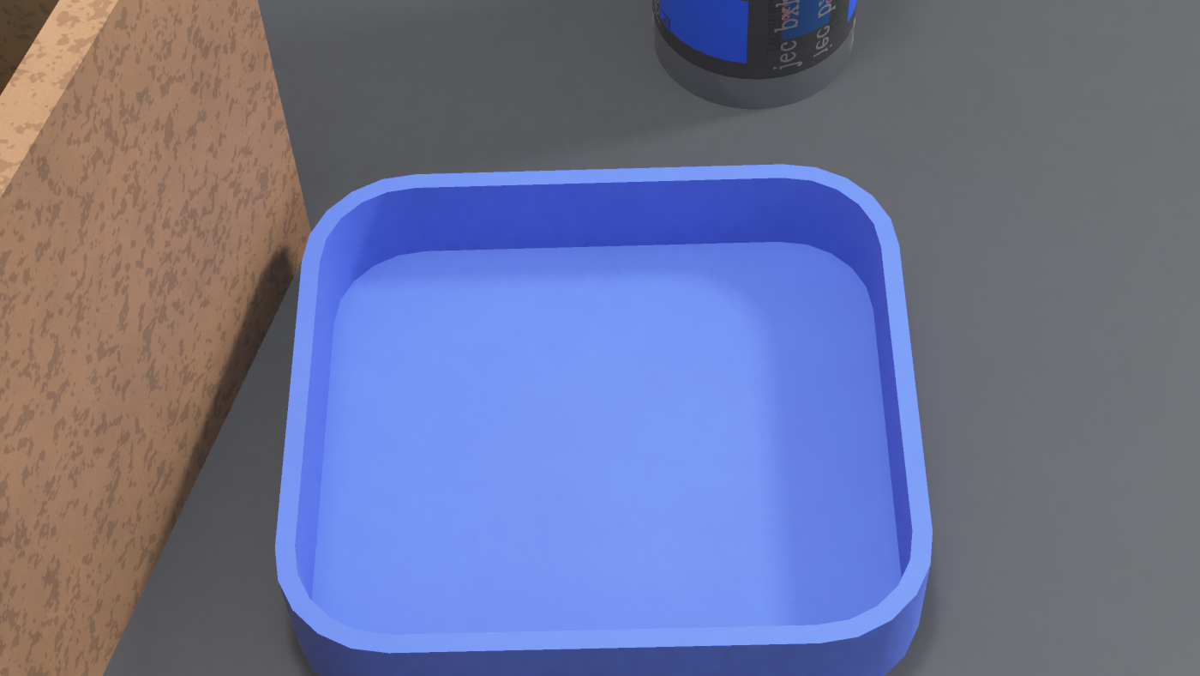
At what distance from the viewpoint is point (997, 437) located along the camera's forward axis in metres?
0.630

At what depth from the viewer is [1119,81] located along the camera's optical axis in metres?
0.711

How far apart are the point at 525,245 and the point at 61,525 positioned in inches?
7.46

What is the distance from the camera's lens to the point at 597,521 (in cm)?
61.4

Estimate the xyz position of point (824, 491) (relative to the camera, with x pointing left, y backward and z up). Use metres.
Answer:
(-0.066, -0.617, -0.045)

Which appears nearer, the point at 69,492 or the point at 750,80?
the point at 69,492

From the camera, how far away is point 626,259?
2.198 feet

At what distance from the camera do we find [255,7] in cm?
59.4

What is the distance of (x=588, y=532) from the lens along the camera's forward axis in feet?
2.007

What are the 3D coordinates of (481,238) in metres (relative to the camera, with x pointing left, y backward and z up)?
(0.038, -0.669, 0.032)

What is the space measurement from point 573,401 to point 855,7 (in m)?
0.176

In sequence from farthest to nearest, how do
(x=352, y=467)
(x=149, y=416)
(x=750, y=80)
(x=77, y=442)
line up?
(x=750, y=80), (x=352, y=467), (x=149, y=416), (x=77, y=442)

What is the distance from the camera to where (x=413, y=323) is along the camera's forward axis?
65.8 cm

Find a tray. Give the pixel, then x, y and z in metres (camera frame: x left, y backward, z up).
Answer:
(604, 429), at (-0.001, -0.632, -0.028)

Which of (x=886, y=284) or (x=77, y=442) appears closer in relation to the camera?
(x=77, y=442)

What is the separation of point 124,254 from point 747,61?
0.235 meters

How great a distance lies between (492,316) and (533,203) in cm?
3.8

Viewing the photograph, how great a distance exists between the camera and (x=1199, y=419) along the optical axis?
631 millimetres
